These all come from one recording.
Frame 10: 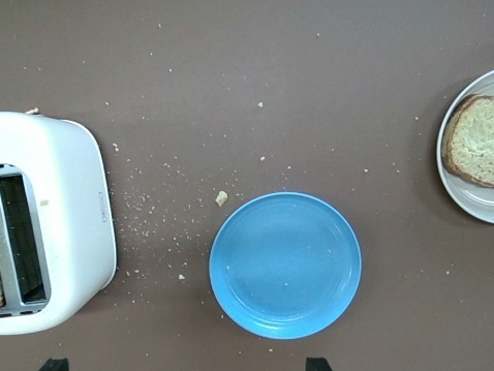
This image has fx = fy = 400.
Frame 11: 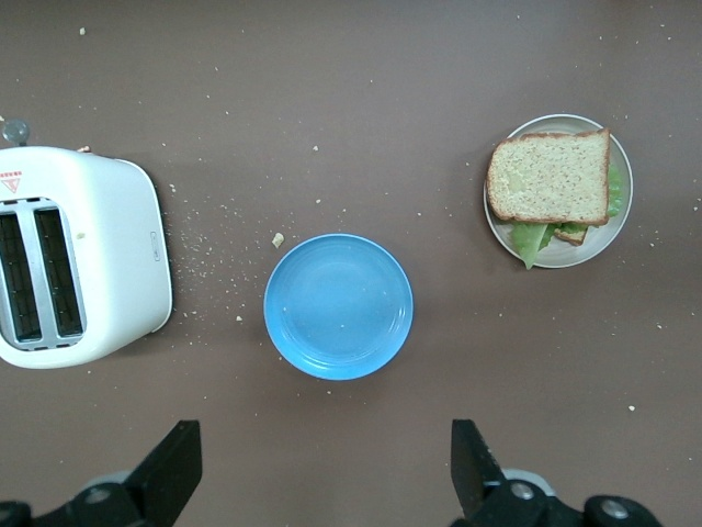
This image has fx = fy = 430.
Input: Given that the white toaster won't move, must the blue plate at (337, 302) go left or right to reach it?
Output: Left.
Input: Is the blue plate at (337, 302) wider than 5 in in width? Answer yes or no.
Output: Yes.
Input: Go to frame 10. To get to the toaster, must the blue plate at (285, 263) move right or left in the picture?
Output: Left.
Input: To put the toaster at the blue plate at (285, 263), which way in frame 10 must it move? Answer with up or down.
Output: Down.
